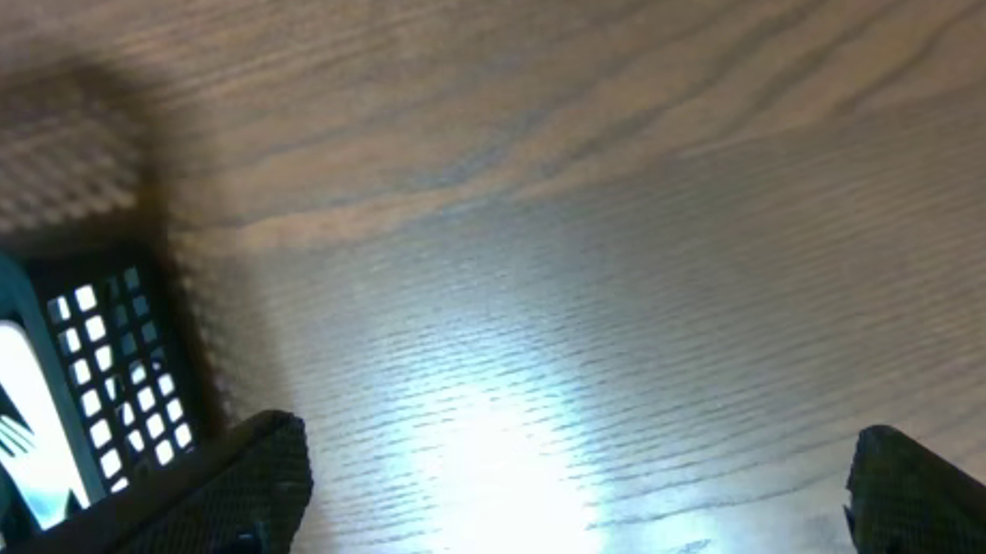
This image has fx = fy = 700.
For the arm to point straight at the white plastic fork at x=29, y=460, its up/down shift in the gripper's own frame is 16.7 cm down.
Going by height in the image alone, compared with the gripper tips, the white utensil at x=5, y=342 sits higher.
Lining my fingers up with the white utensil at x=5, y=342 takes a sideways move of 26.4 cm to the left.
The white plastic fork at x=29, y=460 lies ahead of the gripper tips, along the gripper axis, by 17.4 cm.
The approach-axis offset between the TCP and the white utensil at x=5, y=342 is 19.2 cm.
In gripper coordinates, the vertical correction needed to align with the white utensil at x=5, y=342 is 11.3 cm down.
